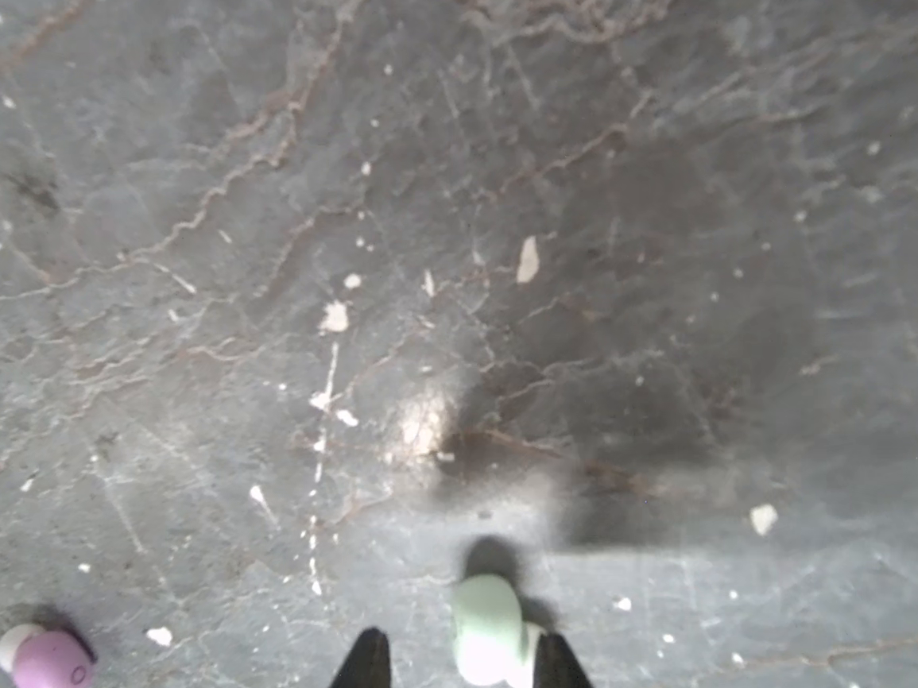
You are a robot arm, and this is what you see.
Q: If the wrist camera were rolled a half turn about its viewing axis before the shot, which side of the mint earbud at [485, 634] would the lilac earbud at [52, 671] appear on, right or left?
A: right
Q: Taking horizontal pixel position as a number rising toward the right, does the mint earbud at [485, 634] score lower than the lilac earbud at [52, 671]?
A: no
